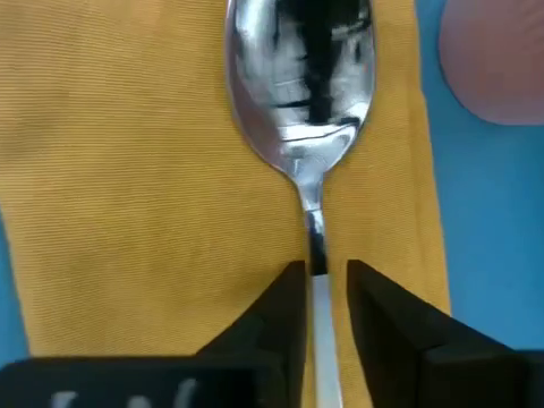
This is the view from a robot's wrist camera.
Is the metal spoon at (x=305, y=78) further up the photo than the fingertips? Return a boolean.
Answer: true
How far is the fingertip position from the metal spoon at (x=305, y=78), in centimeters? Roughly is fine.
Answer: 6cm
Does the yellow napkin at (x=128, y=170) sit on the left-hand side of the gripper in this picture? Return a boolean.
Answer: true
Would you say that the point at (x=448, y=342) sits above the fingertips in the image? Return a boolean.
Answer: false
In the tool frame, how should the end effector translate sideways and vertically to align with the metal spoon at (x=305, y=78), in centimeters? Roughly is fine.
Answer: left: 1cm, then up: 5cm
